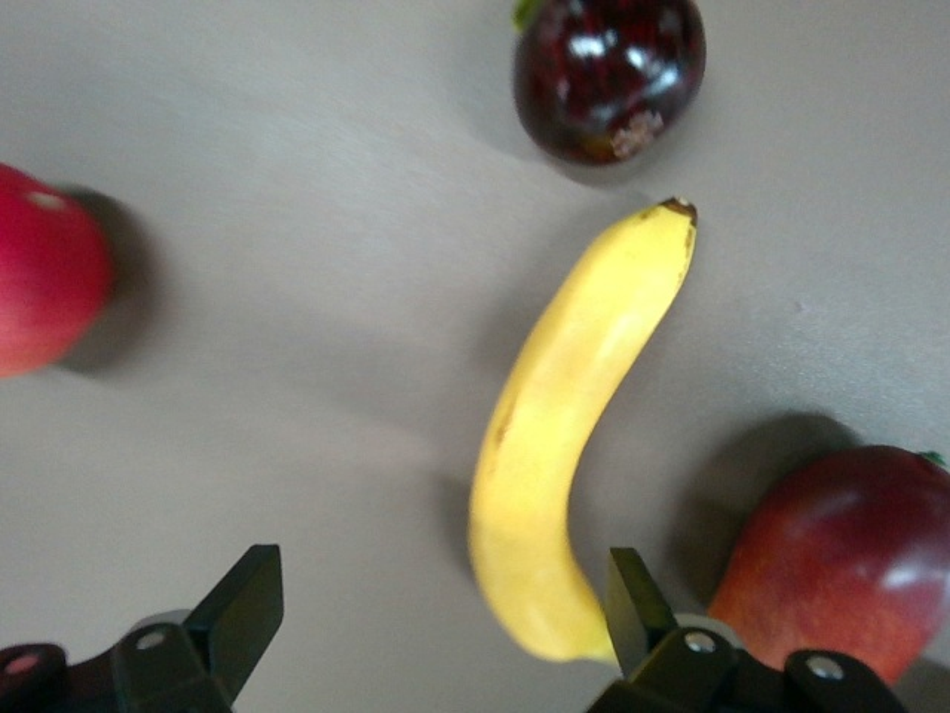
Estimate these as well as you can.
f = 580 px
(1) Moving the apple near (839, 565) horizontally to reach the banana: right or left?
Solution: left
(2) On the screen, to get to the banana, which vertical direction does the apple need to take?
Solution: up
